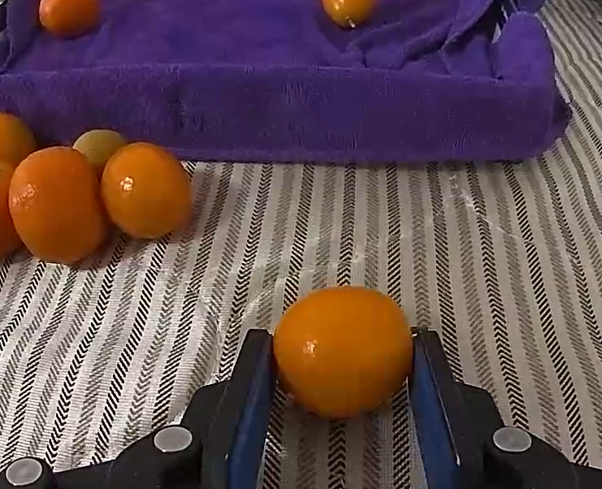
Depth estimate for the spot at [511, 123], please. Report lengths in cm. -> 16.6 centimeters
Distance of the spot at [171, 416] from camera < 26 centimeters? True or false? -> true
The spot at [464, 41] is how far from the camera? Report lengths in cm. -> 22.7 centimeters
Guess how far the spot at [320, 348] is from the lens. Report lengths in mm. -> 106 millimeters
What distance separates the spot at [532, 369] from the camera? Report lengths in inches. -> 5.1 inches
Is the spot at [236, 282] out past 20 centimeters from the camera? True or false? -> false
